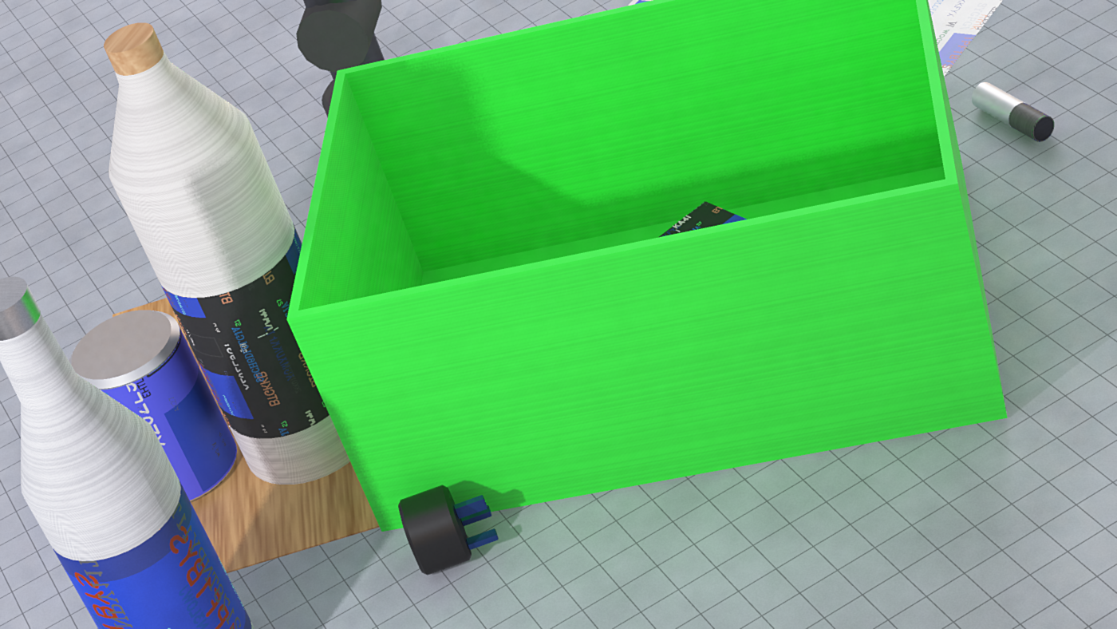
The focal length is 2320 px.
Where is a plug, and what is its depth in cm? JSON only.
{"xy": [443, 528], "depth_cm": 134.1}
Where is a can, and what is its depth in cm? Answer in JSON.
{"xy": [161, 393], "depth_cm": 143.0}
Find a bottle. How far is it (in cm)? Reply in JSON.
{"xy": [219, 255], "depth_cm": 135.8}
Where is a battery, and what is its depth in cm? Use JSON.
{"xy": [1012, 112], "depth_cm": 153.9}
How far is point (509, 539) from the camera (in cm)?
137.4
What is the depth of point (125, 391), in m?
1.420
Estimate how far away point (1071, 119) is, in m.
1.543
